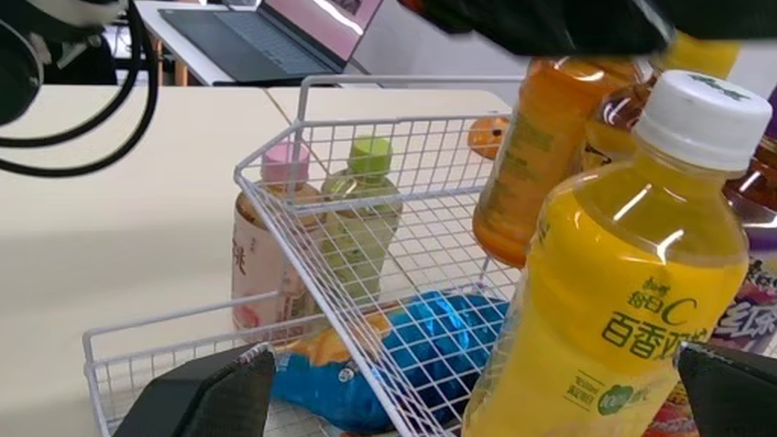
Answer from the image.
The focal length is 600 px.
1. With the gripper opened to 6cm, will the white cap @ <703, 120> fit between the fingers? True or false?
True
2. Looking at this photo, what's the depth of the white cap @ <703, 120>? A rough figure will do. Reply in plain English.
Depth: 15cm.
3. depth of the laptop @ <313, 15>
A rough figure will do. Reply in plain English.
About 105cm.
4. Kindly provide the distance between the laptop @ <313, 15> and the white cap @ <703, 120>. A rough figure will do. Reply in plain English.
It's about 106cm.
